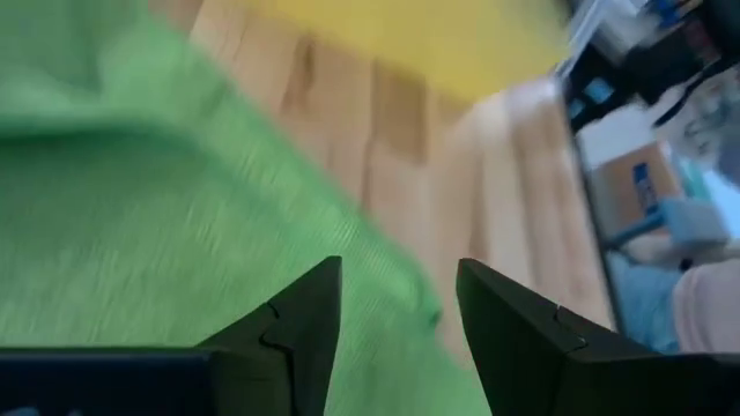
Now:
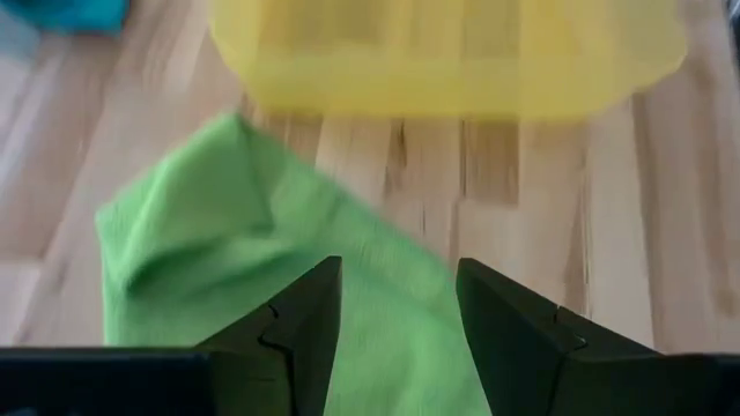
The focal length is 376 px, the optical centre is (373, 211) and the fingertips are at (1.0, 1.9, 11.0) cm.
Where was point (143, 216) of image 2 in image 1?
out of view
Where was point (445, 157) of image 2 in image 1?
[357, 94]
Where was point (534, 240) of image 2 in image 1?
[442, 206]
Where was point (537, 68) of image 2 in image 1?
[455, 26]
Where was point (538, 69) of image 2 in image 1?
[455, 28]
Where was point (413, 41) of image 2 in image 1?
out of view
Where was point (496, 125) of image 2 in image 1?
[406, 80]
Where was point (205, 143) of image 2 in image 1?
out of view
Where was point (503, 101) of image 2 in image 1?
[418, 54]
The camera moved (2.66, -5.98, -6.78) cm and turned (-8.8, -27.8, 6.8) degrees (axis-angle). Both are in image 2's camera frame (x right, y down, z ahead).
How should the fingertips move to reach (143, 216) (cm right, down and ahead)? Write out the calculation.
Same point in image 1: out of view, so can't triangulate
Depth by eye ≈ 19.5 cm
Right of the camera = (x − centre x) × depth / focal length = (143 − 373) × 19.5 / 376 = -11.9 cm
Down from the camera = (y − centre y) × depth / focal length = (216 − 211) × 19.5 / 376 = 0.3 cm
Offset = (right, down, depth) − fingertips = (-11.9, 0.3, 19.5) − (1.0, 1.9, 11.0) = (-12.9, -1.6, 8.5) cm
Between the fingers? no
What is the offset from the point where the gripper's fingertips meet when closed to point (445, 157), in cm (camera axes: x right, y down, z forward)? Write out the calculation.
Same point in image 1: (357, 94)
Lens distortion: small
With the camera's turn undone = (357, 94) rotated by (8.8, 27.8, -6.8) degrees = (536, 2)
Shift in y = 2 − 157 = -155 px
Pixels from centre = 2 − 211 = -209 px
Depth = (focal length × move down − pixels from centre × move ahead) / shift = (376 × (-5.98) − (-209) × (-6.78)) / (-155) = (-2248.48 − 1417.02) / (-155) = -3665.5 / (-155) = 23.6 cm
Right of the camera = (x − centre x) × depth / focal length = (445 − 373) × 23.6 / 376 = 4.5 cm
Down from the camera = (y − centre y) × depth / focal length = (157 − 211) × 23.6 / 376 = -3.4 cm
Offset = (right, down, depth) − fingertips = (4.5, -3.4, 23.6) − (1.0, 1.9, 11.0) = (3.5, -5.3, 12.6) cm
Between the fingers? no
